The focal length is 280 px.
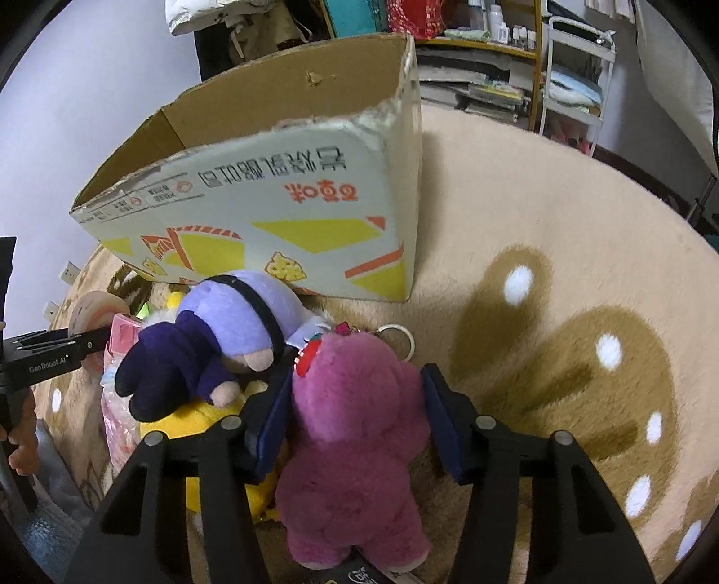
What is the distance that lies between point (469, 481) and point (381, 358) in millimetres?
54

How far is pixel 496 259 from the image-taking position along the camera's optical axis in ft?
0.513

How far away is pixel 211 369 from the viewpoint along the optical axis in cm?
9.3

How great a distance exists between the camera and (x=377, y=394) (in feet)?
0.301

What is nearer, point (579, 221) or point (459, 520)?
point (459, 520)

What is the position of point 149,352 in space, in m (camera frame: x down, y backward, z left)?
(0.021, -0.082, 0.080)

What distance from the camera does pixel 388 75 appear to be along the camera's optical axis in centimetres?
14.7

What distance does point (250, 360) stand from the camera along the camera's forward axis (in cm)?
11.0

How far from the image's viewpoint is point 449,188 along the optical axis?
0.636 feet

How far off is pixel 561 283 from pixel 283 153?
0.165m

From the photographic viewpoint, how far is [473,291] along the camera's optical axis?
15.0 cm

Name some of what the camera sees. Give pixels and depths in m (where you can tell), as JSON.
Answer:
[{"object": "yellow plush", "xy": [202, 418], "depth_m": 0.095}, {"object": "magenta plush bear", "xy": [355, 472], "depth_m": 0.078}, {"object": "white trolley", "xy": [575, 68]}, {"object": "open cardboard box", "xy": [292, 202], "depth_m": 0.091}, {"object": "purple plush doll", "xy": [238, 324], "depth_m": 0.109}]

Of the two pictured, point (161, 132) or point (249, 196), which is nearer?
point (249, 196)

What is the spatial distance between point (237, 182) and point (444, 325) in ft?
0.396

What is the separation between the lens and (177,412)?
9.7 cm

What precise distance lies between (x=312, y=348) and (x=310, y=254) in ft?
0.143

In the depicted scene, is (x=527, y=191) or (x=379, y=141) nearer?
(x=379, y=141)

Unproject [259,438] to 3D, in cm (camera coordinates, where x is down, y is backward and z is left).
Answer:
(4.1, -7.0, 2.9)
